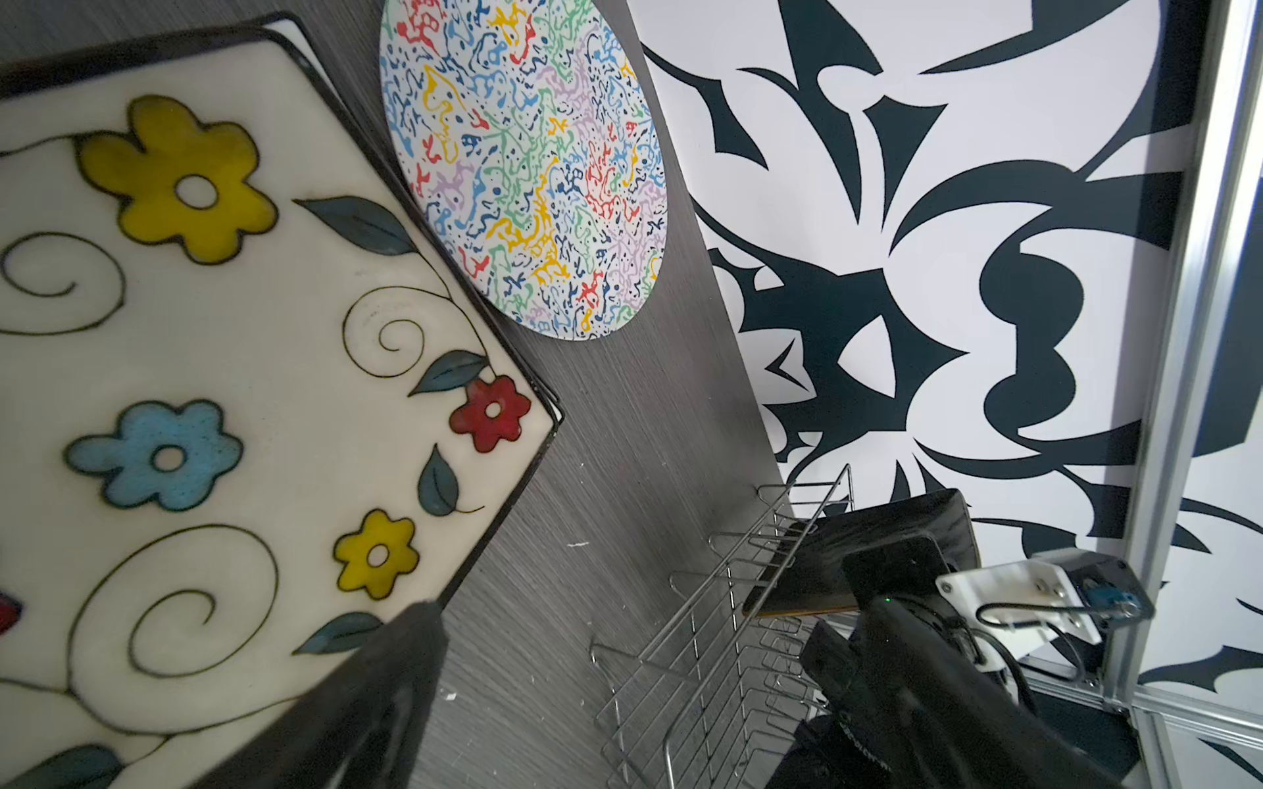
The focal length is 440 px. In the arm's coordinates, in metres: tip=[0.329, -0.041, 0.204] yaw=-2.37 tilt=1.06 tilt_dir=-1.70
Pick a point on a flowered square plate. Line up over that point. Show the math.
Flowered square plate: at (239, 375)
Spot straight below the gripper: (337, 533)
Error right in the image ~ -0.035 m
Error up in the image ~ 0.059 m
Image right, in the arm's axes = (cos(yaw), sin(yaw)) = (cos(-2.37), sin(-2.37)) = (-0.717, -0.697)
Image up, in the arm's axes = (-sin(yaw), cos(yaw)) = (0.697, -0.717)
Move = error right * image right + error up * image up = -0.035 * (-0.717, -0.697) + 0.059 * (0.697, -0.717) = (0.066, -0.018) m
Goal = tip + move = (0.329, -0.041) + (0.066, -0.018) = (0.395, -0.059) m
Length of the move = sqrt(0.066**2 + (-0.018)**2) = 0.068 m
Lined up before the move (within 0.02 m)? 0.068 >= 0.02, so no
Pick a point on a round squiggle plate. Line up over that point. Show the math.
Round squiggle plate: at (527, 164)
Spot straight below the gripper: (337, 533)
Error right in the image ~ 0.108 m
Error up in the image ~ 0.210 m
Image right, in the arm's axes = (cos(yaw), sin(yaw)) = (cos(-2.37), sin(-2.37)) = (-0.717, -0.697)
Image up, in the arm's axes = (-sin(yaw), cos(yaw)) = (0.697, -0.717)
Move = error right * image right + error up * image up = 0.108 * (-0.717, -0.697) + 0.210 * (0.697, -0.717) = (0.069, -0.226) m
Goal = tip + move = (0.329, -0.041) + (0.069, -0.226) = (0.398, -0.267) m
Length of the move = sqrt(0.069**2 + (-0.226)**2) = 0.236 m
Lined up before the move (within 0.02 m)? 0.236 >= 0.02, so no
